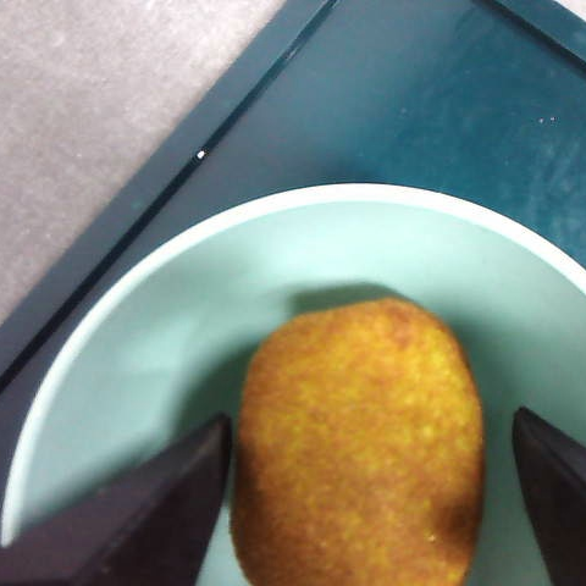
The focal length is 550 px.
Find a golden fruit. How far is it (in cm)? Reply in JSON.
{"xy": [359, 446], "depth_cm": 10.7}
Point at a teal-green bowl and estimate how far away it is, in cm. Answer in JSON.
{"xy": [159, 318], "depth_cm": 11.1}
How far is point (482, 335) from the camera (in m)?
0.136
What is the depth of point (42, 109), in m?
0.169
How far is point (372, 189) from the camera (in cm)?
10.7
